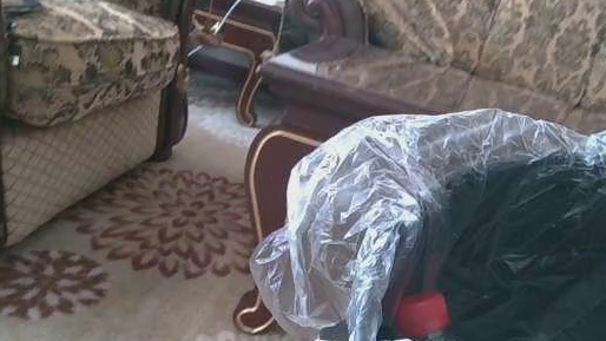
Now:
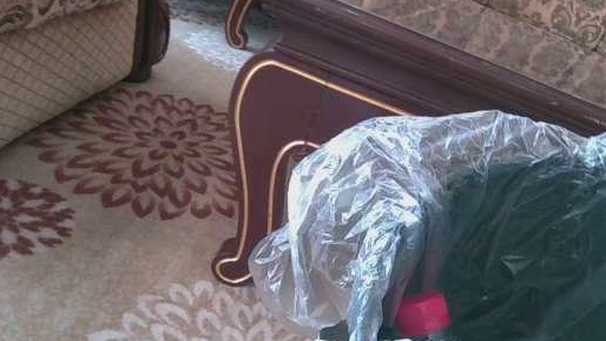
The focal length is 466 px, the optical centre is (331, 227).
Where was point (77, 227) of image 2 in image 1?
[111, 288]
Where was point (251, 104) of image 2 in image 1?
[263, 170]
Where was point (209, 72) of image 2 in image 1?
[223, 149]
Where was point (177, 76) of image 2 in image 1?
[195, 153]
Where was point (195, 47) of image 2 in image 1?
[209, 128]
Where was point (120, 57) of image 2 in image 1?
[146, 140]
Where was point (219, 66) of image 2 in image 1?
[232, 143]
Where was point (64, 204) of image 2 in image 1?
[99, 269]
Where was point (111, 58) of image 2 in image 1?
[138, 141]
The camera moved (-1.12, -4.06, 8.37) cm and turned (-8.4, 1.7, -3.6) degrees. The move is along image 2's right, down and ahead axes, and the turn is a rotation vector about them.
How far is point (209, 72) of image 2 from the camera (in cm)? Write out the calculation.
In image 1: (223, 149)
Lens distortion: small
Without the rotation = (223, 149) rotated by (8.4, -1.7, 3.6) degrees = (212, 68)
Parallax in y = 68 - 72 = -4 px, too small to triangulate
Depth by eye: about 152.3 cm
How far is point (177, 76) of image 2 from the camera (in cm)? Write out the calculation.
In image 1: (195, 153)
Lens distortion: small
Without the rotation = (195, 153) rotated by (8.4, -1.7, 3.6) degrees = (182, 70)
Parallax in y = 70 - 76 = -6 px, too small to triangulate
Depth by eye: about 141.6 cm
